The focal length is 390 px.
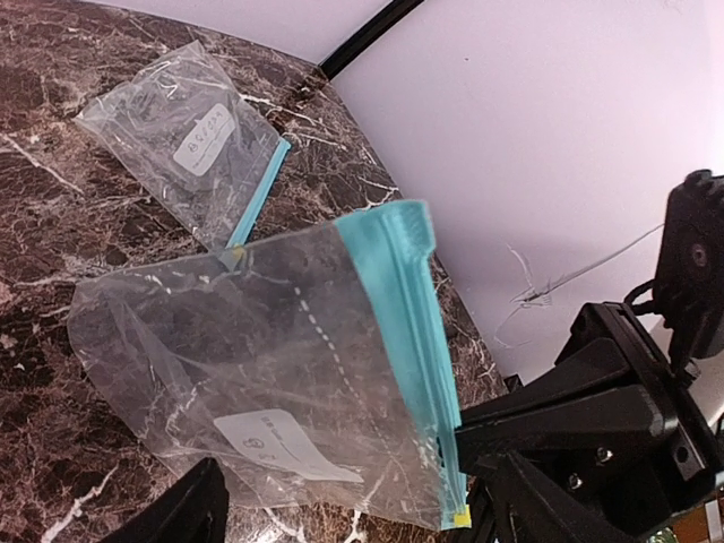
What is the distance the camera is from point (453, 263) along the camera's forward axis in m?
0.70

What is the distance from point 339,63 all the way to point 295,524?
0.79 meters

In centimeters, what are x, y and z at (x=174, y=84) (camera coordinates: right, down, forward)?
(-17.6, -18.8, 32.7)

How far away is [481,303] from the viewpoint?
2.260ft

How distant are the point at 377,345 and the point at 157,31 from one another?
1.586 ft

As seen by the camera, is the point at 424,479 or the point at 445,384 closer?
the point at 445,384

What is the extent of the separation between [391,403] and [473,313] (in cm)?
63.6

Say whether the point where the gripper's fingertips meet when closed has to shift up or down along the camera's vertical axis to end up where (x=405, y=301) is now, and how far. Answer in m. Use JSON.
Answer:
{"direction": "up", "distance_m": 0.048}

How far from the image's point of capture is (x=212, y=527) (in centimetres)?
8.0

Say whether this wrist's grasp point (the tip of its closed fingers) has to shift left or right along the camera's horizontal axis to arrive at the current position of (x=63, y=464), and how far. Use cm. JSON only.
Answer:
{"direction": "left", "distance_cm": 15.6}

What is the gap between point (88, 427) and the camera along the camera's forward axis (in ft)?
0.56

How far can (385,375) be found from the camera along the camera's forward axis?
96mm

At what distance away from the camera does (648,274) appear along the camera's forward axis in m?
0.52

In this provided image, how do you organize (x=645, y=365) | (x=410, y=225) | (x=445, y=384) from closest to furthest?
1. (x=410, y=225)
2. (x=445, y=384)
3. (x=645, y=365)

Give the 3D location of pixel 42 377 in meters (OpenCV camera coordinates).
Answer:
(-0.172, 0.058, 0.162)

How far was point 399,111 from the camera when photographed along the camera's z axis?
0.70 m

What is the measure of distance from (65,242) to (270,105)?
0.35m

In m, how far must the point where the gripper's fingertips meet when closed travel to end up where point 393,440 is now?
0.03

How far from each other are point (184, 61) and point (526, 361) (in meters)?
0.71

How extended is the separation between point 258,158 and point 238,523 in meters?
0.34

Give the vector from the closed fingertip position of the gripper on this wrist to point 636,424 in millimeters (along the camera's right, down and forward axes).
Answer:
(92, -4, 6)

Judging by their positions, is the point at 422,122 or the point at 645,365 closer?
the point at 645,365

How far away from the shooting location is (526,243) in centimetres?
62.6

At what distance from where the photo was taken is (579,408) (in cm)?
11.1

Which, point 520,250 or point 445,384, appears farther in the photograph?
point 520,250

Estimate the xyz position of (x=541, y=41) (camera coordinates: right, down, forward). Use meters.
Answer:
(0.329, -0.404, 0.538)

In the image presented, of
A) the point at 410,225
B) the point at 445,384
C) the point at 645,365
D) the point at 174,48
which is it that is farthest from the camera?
the point at 174,48
